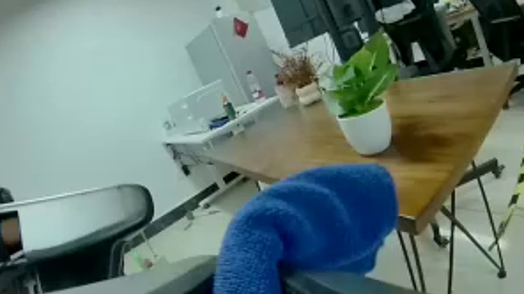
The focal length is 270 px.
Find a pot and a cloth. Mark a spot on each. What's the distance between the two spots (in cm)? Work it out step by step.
Pot: pixel (365, 131), depth ≈ 45.6 cm
Cloth: pixel (303, 220), depth ≈ 10.0 cm
Gap in the image plane ≈ 18.2 cm
Depth gap = 45.6 − 10.0 = 35.6 cm
Straight-line distance = √(gap in the image plane² + depth gap²) = √(18.2² + 35.6²) = 40.0 cm
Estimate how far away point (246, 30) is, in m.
2.237
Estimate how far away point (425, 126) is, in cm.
47.1
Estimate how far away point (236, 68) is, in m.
2.160
